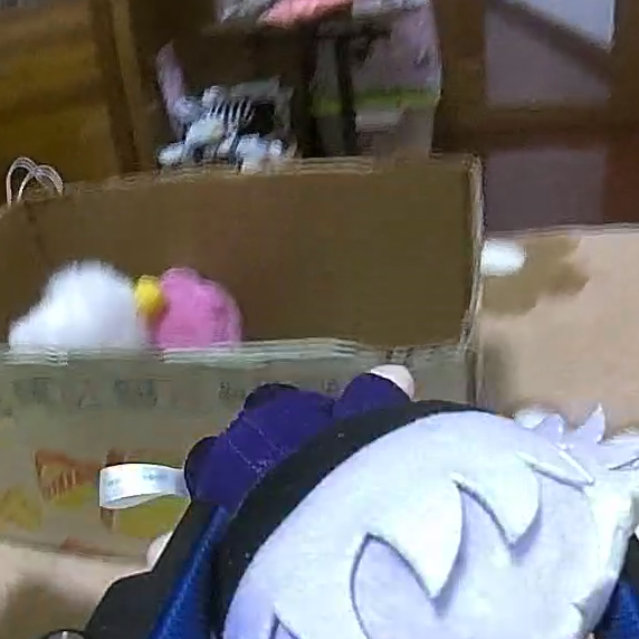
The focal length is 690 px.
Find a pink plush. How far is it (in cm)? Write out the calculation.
Location: (198, 313)
Edges: (162, 309), (236, 306)
Size in pixels = √((236 − 162)² + (309 − 306)²) = 74 px
Physical size ≈ 3.3 cm
Depth = focal length × physical size / size in pixels = 690 × 3.3 / 74 = 30.8 cm
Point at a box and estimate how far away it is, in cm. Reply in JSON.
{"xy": [347, 263], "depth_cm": 32.9}
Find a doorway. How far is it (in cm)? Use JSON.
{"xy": [546, 10], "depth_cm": 182.6}
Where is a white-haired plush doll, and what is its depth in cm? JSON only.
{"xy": [440, 574], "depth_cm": 8.3}
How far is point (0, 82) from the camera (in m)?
1.24
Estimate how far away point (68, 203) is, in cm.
32.4
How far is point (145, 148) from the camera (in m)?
1.30
